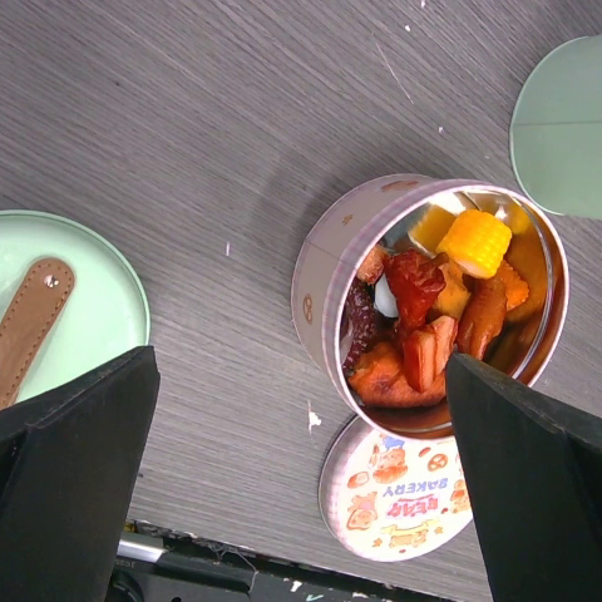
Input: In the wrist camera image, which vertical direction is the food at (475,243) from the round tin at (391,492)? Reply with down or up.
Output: up
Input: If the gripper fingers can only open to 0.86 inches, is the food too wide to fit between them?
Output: Yes.
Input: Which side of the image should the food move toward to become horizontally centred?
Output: left
